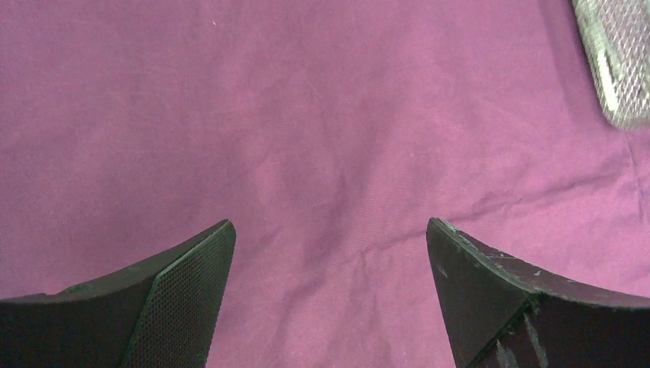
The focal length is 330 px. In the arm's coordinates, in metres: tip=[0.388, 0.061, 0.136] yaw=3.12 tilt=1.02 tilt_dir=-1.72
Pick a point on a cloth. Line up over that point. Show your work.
Cloth: at (326, 122)
Going straight down, the gripper lands at: (301, 228)
Offset right in the picture: about 0.018 m
Offset up in the picture: about 0.085 m
Picture right, in the arm's axes = (cos(yaw), sin(yaw)) = (cos(3.12), sin(3.12)) = (-1.000, 0.022)
Picture up, in the arm's axes = (-sin(yaw), cos(yaw)) = (-0.022, -1.000)
Move = offset right * picture right + offset up * picture up = 0.018 * (-1.000, 0.022) + 0.085 * (-0.022, -1.000) = (-0.020, -0.085) m
Goal = tip + move = (0.388, 0.061) + (-0.020, -0.085) = (0.368, -0.024) m
Length of the move = sqrt((-0.020)^2 + (-0.085)^2) = 0.087 m
Lined up to begin with (within 0.02 m)? 0.087 >= 0.02, so no
